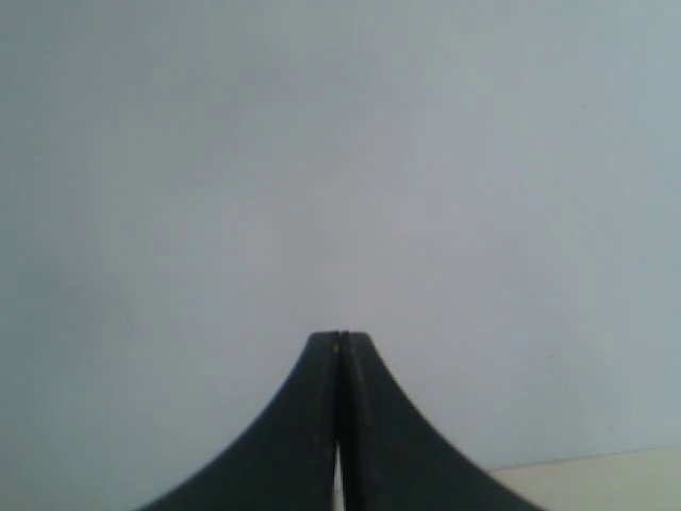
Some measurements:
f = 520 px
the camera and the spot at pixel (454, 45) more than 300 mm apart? Yes
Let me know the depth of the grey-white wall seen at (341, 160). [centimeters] 68.3 cm
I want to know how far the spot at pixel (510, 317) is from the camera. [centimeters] 74.6 cm
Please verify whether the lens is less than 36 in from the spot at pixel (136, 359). Yes
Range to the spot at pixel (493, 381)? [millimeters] 759 mm
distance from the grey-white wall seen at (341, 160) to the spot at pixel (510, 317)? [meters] 0.329 m
